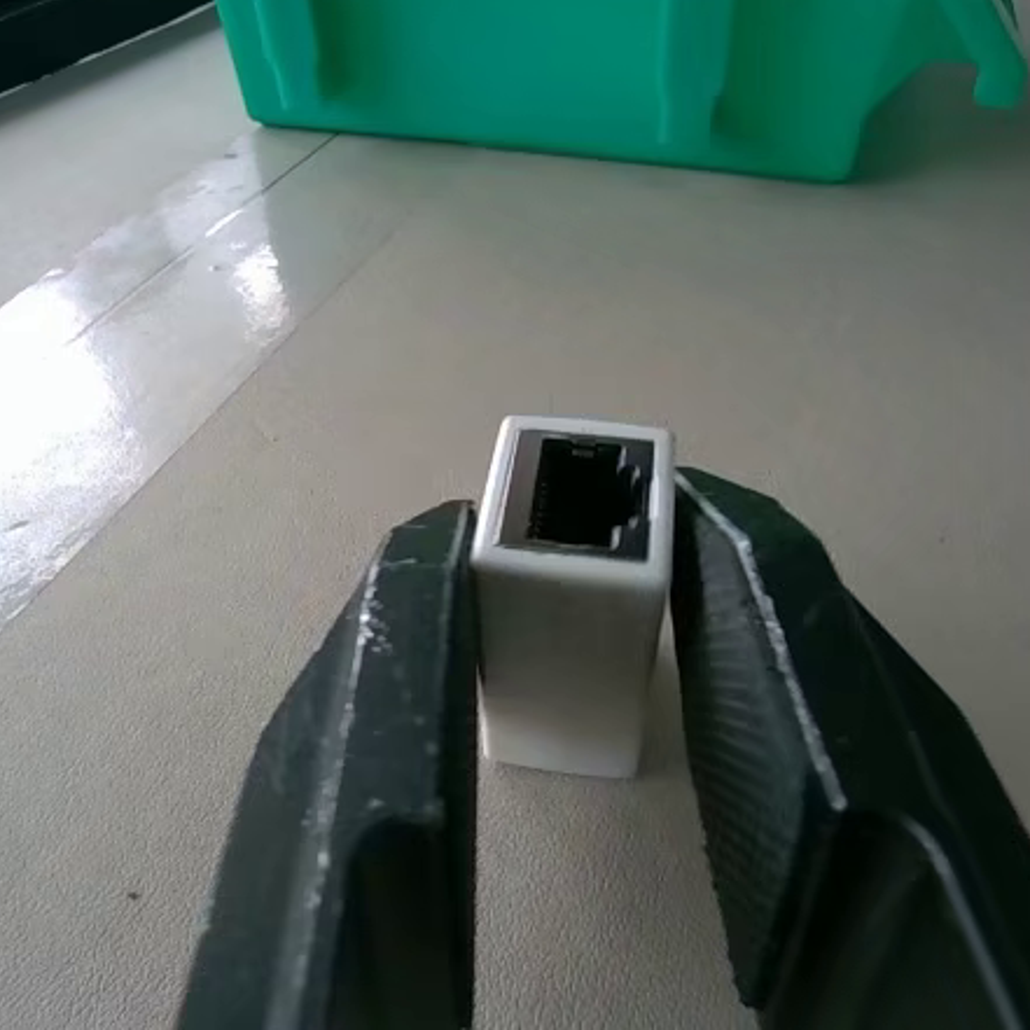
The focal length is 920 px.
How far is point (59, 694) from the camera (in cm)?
11.5
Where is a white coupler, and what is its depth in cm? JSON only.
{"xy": [561, 634], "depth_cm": 9.4}
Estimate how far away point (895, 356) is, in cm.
15.6
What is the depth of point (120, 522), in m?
0.138
